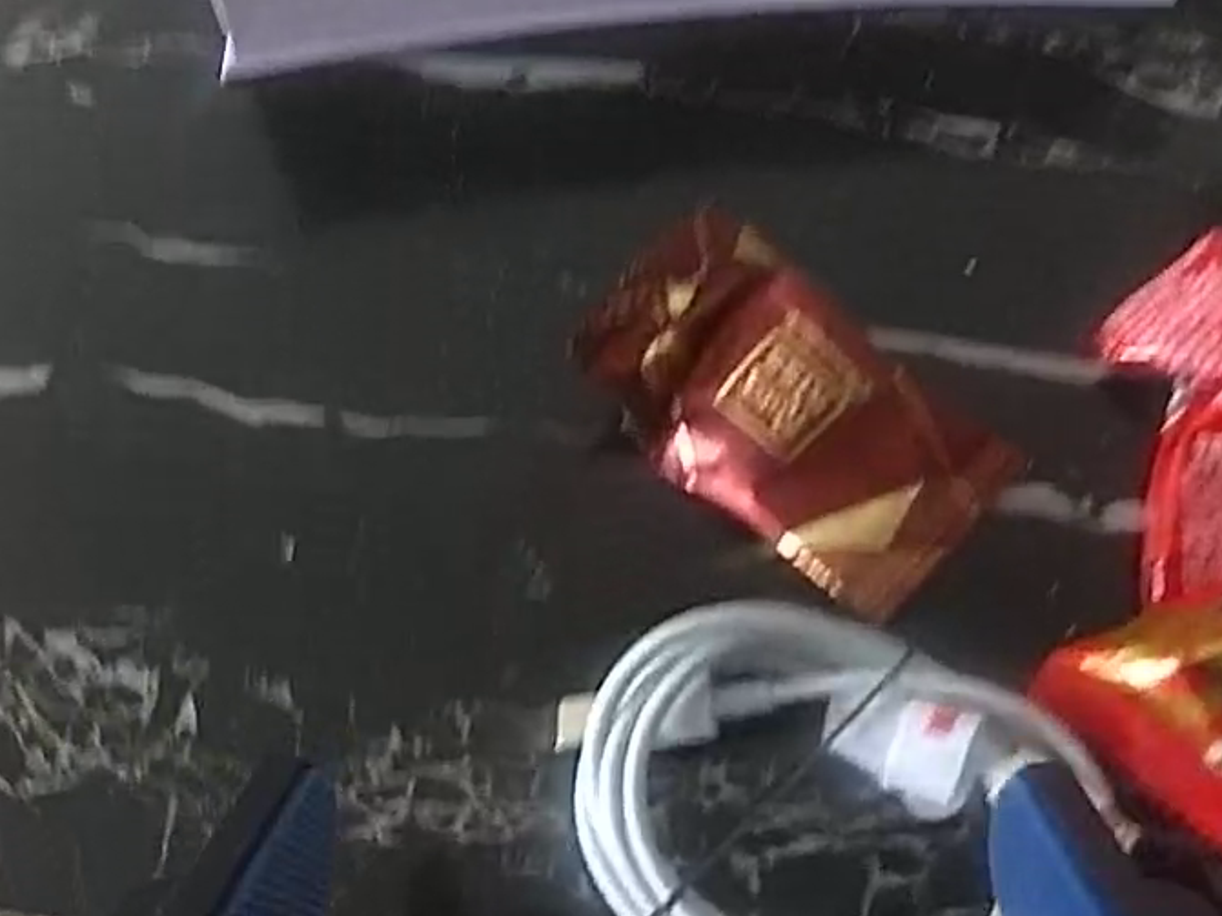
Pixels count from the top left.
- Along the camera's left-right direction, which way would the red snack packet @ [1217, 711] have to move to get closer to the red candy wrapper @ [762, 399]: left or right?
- left
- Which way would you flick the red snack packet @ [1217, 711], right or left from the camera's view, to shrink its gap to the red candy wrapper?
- left
